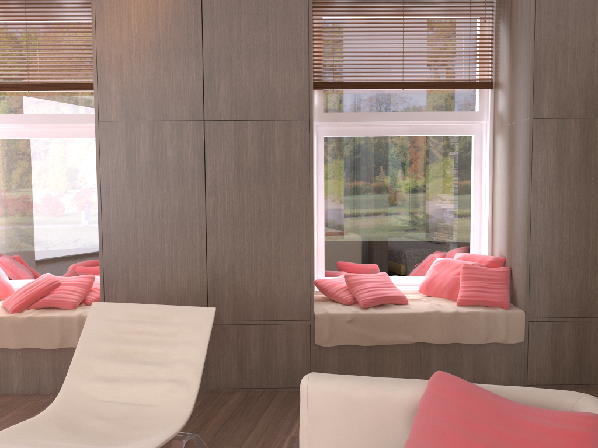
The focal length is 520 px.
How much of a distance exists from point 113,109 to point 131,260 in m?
0.98

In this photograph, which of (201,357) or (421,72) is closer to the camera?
(201,357)

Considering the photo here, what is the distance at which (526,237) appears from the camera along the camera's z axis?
3420mm

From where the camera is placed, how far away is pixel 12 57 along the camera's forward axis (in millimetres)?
3866

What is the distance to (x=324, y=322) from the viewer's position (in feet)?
11.2

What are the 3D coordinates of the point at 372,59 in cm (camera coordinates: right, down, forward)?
(55, -124, 390)

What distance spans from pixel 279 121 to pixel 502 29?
1833 mm

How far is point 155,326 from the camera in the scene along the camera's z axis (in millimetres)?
2620

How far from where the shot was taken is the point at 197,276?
3410mm

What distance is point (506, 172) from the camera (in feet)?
12.2

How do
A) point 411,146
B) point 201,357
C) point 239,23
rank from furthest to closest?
1. point 411,146
2. point 239,23
3. point 201,357

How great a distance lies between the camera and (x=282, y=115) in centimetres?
335

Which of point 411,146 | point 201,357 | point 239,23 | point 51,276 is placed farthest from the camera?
point 411,146

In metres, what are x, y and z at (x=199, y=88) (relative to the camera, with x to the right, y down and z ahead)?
(-0.64, -0.87, 3.33)

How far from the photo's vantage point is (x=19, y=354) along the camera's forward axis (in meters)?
3.43

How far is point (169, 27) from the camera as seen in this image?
10.8ft

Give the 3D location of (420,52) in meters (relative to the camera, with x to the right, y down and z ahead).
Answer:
(0.91, -1.29, 3.90)

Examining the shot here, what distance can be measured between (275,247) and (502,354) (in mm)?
1677

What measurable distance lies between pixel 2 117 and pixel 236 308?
2374mm

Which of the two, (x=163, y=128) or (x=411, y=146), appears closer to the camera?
(x=163, y=128)

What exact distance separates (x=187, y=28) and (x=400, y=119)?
5.58 ft

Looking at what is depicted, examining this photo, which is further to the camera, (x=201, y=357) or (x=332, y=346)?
(x=332, y=346)

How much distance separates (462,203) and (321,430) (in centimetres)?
291
